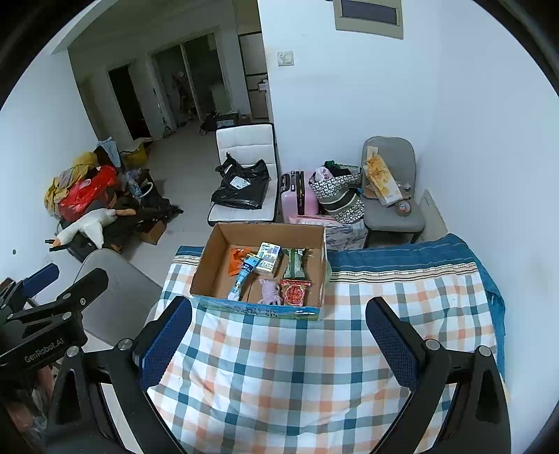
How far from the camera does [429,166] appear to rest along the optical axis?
1.04m

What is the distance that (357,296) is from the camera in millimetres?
570

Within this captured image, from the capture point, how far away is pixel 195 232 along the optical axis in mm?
1877

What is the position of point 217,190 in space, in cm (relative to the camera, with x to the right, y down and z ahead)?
(-39.9, -30.8, 138.3)

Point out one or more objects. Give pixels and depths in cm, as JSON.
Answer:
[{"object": "open cardboard box", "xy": [206, 265], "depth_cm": 60.9}, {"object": "small carton", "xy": [268, 257], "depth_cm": 63.8}, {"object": "red packet", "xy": [295, 292], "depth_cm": 56.9}, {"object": "blue-and-white tube", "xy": [243, 277], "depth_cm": 60.0}, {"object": "pink soft toy", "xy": [270, 292], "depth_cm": 56.8}, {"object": "checked cloth", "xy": [280, 367], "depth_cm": 46.7}]

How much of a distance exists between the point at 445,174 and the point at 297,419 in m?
1.25

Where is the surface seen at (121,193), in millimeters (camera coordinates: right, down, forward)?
(-1607, -442, 1759)

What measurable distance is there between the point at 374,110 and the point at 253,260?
3.737 feet

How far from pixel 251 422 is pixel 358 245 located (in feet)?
4.08

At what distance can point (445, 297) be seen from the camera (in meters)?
0.49

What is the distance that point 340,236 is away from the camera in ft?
4.37

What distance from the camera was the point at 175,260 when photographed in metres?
0.73

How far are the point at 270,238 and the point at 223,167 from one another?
899 mm

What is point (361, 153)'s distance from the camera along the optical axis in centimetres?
128.2

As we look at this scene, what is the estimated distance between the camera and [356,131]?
1183 mm

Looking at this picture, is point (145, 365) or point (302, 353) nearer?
point (145, 365)

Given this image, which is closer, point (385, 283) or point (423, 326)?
point (423, 326)

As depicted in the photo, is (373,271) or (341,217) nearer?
(373,271)
